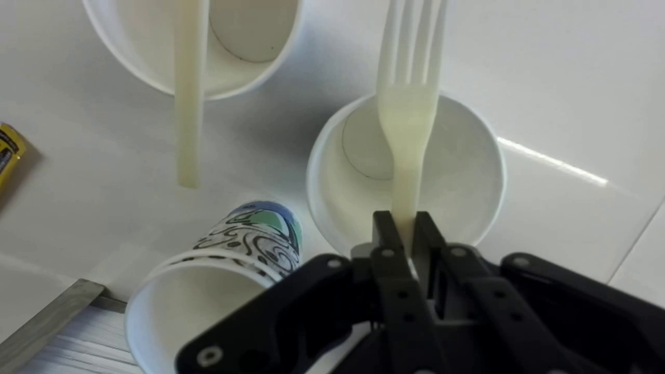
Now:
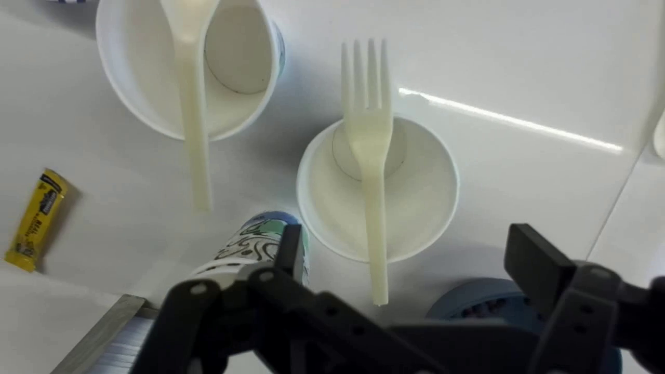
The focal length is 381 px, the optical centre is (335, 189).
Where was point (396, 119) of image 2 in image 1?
[441, 99]
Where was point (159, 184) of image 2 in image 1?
[136, 156]
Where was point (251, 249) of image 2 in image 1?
[240, 241]
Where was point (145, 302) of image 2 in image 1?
[104, 290]
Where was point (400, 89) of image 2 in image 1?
hidden
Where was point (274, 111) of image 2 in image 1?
[279, 86]
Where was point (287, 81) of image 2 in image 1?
[299, 53]
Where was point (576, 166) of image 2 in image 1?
[606, 187]
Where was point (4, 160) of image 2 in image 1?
out of view
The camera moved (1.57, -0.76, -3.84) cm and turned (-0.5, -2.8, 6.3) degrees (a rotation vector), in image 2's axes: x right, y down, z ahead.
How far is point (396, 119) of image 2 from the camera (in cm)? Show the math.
In image 1: (441, 99)
Lens distortion: small
Corrected for the turn = (441, 99) rotated by (0.5, 2.8, -6.3) degrees = (451, 82)
Shift in x = 451 - 396 = 55 px
Pixels from centre = 451 - 335 = 116 px
Depth = (focal length * move right - pixels from centre * move ahead) / shift = (381 * 1.57 - 116 * (-3.84)) / 55 = (598.17 - (-445.44)) / 55 = 1043.61 / 55 = 19.0 cm
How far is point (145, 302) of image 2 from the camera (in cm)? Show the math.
In image 1: (104, 290)
Lens distortion: small
Corrected for the turn = (104, 290) rotated by (0.5, 2.8, -6.3) degrees = (141, 307)
Shift in y = 307 - 302 = 5 px, too small to triangulate
Depth by eye: about 37.5 cm
